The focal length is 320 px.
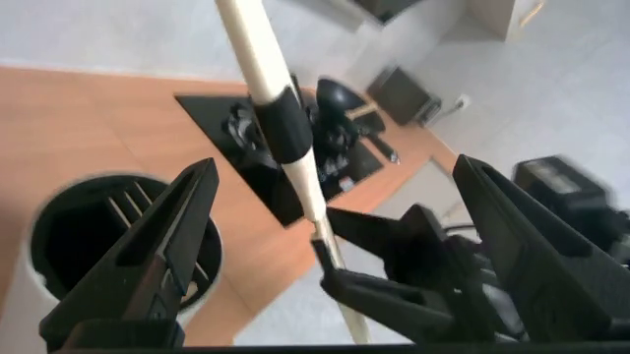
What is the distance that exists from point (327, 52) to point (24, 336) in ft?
3.932

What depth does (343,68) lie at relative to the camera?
1388 mm

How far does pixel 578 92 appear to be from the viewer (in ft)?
4.587

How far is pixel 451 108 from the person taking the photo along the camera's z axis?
5.554 feet

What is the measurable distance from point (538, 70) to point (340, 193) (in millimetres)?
1289

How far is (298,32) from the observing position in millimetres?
1051

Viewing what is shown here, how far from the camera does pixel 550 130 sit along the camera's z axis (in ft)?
4.926

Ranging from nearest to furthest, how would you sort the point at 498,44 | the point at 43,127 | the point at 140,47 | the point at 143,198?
the point at 143,198 → the point at 43,127 → the point at 140,47 → the point at 498,44

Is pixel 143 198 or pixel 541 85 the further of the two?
pixel 541 85

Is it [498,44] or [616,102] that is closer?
[616,102]

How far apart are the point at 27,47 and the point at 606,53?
6.288 feet

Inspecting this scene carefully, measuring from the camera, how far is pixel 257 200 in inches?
27.34

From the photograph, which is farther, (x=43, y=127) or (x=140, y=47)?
(x=140, y=47)

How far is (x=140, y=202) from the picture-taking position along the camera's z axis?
26.8 centimetres

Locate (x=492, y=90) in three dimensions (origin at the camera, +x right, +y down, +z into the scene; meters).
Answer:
(0.919, -0.454, 1.591)

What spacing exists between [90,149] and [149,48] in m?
0.324

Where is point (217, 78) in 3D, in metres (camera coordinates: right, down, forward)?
(-0.276, -0.308, 0.958)

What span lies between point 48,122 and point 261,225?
1.271ft

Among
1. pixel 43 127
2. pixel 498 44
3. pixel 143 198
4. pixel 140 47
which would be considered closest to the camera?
pixel 143 198

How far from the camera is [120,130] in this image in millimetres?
587

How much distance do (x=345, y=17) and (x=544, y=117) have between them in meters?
1.078

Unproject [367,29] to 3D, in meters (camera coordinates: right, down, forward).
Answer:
(0.227, -0.595, 1.246)

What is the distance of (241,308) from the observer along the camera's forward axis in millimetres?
488
